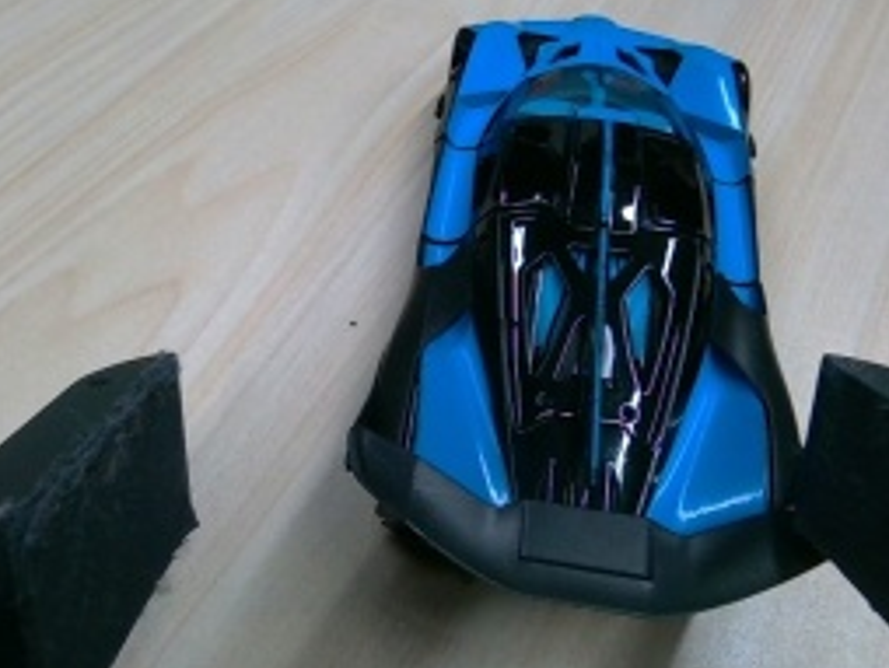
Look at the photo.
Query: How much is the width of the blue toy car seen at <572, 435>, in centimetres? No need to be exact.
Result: 6cm
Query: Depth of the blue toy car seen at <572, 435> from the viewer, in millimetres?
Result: 110mm
